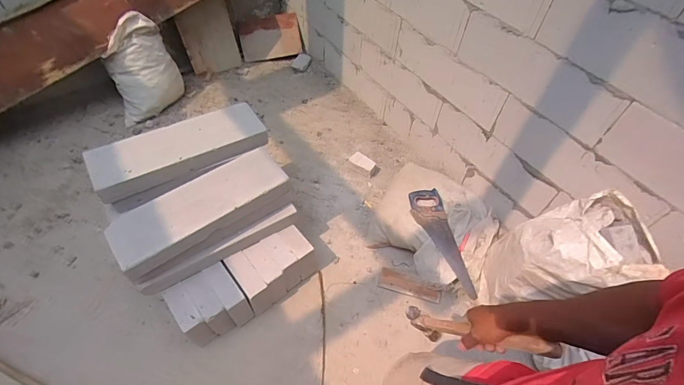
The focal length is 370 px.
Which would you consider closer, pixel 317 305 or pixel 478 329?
pixel 478 329

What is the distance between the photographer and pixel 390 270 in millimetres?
1536

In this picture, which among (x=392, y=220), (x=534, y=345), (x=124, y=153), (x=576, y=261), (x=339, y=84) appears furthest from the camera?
(x=339, y=84)

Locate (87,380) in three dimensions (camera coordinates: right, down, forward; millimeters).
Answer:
(-866, 640, 1246)

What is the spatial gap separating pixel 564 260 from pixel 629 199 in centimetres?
31.1

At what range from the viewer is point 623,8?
1002 millimetres

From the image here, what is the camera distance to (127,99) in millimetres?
1938

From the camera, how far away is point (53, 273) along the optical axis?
58.21 inches

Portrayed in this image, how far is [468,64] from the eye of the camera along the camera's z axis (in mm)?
1392

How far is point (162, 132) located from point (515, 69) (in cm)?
123.2

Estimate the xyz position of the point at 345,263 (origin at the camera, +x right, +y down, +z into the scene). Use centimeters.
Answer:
(1.6, 30.0, 155.2)

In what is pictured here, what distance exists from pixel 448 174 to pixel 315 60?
3.541ft

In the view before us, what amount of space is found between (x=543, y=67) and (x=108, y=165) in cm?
146.1

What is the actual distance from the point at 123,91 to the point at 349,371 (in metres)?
1.762

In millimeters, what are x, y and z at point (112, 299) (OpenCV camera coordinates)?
(-883, 413, 1409)

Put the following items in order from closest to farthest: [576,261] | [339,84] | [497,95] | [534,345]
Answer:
[534,345] < [576,261] < [497,95] < [339,84]

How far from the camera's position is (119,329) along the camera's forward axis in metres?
1.354

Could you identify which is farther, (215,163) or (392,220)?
(392,220)

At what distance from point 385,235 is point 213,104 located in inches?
48.57

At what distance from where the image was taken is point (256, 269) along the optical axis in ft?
4.356

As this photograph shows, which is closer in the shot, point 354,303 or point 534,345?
point 534,345

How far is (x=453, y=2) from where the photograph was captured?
133.7 cm

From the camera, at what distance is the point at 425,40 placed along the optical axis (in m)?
1.504
